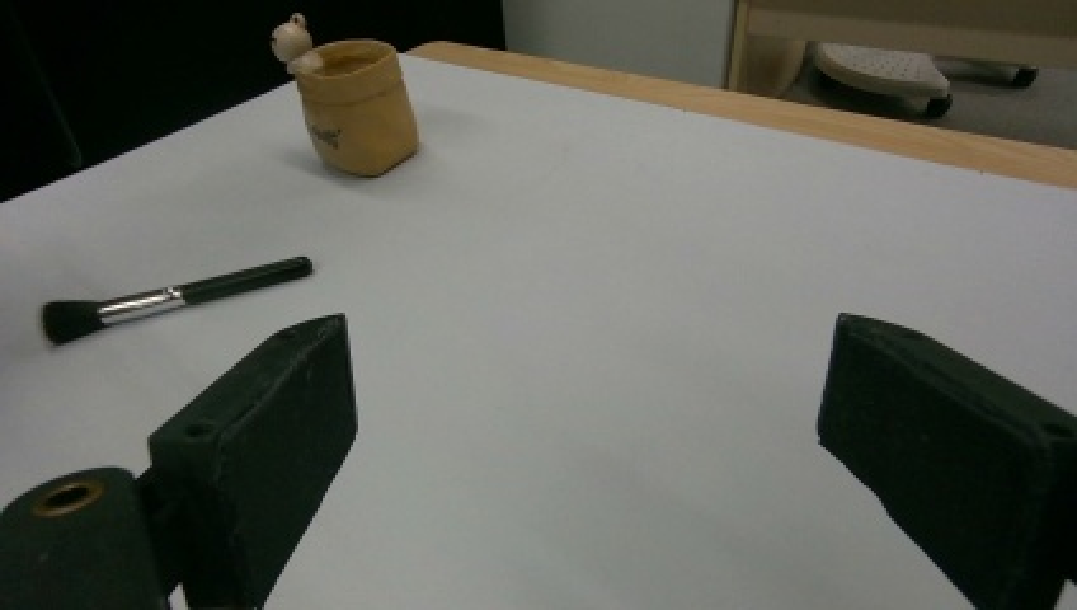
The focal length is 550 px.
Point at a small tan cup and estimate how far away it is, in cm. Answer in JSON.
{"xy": [356, 105], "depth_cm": 37.8}
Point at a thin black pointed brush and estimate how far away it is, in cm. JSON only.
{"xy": [72, 318], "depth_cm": 30.9}
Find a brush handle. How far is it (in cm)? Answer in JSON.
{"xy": [212, 288], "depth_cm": 32.1}
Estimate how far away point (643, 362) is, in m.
0.258
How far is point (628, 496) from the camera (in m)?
0.210
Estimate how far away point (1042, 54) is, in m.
1.076
